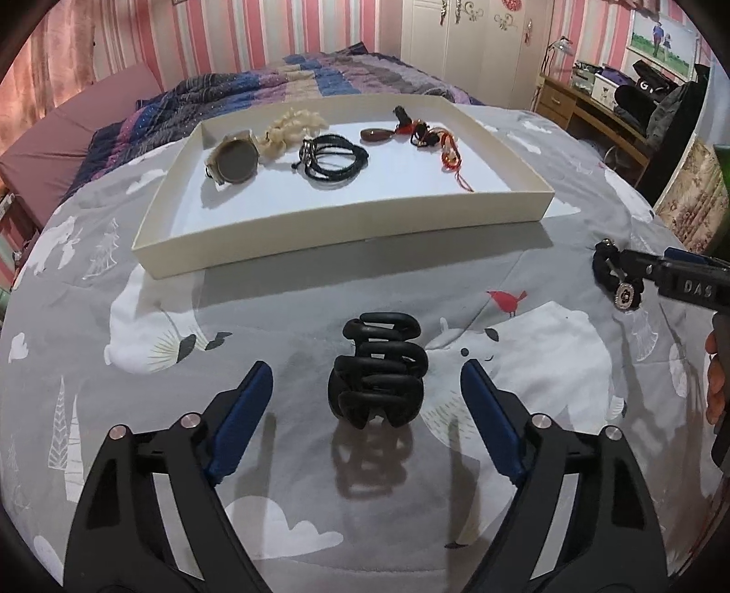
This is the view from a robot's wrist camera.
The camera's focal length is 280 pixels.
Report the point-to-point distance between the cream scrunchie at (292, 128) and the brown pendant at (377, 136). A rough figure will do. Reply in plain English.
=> Roughly 91 millimeters in a straight line.
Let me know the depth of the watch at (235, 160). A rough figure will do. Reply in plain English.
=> Approximately 214 millimeters.
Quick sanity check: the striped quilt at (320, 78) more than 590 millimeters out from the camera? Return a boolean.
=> True
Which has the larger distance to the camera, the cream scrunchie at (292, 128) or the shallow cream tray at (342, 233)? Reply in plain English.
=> The more distant is the cream scrunchie.
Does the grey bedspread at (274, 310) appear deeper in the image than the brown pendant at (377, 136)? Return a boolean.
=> False
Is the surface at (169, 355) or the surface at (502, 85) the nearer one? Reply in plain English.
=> That would be the surface at (169, 355).
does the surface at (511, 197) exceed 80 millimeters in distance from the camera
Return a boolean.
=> True
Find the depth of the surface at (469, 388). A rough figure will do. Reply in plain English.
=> About 101 millimeters from the camera.
